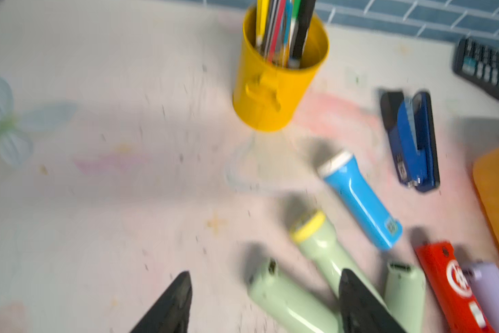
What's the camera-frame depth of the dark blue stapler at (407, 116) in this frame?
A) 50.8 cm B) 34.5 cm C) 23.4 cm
B
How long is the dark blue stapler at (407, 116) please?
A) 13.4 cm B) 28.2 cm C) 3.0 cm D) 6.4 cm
A
